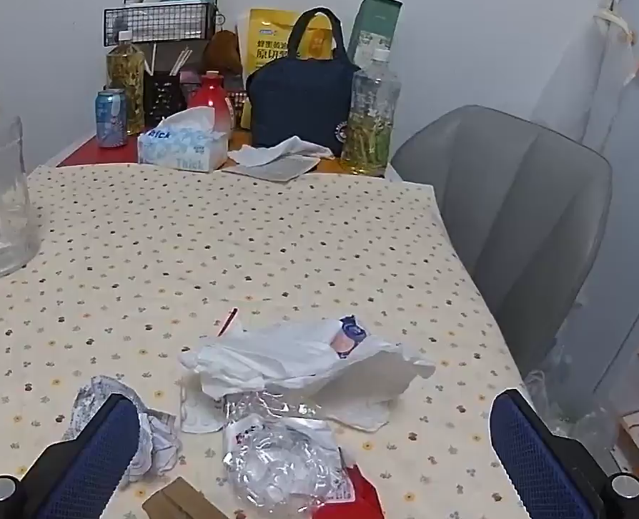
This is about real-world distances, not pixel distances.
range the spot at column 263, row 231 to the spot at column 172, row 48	640 millimetres
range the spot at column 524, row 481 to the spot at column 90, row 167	772 millimetres
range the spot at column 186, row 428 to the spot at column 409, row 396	179 millimetres
